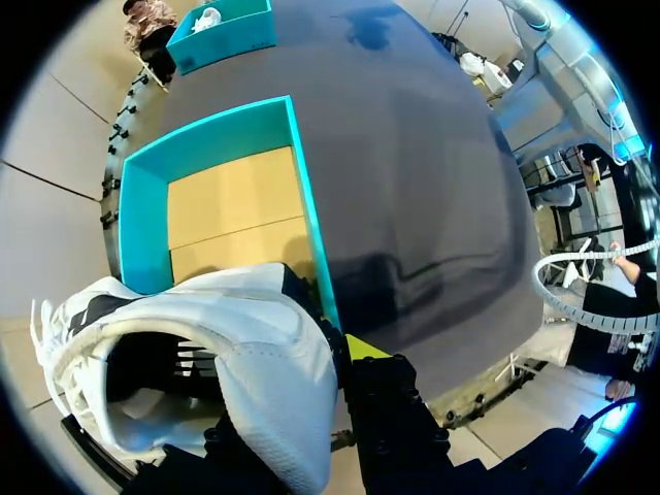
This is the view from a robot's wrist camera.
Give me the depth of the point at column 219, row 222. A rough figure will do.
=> Approximately 36 cm
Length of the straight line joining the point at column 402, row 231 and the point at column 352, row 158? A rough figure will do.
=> Approximately 17 cm
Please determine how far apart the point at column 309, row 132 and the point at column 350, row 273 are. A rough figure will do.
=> Approximately 29 cm
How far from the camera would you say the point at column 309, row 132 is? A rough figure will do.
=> Approximately 39 cm
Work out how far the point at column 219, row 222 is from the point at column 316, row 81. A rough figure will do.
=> Approximately 39 cm
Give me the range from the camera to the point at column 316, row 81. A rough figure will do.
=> Approximately 40 cm
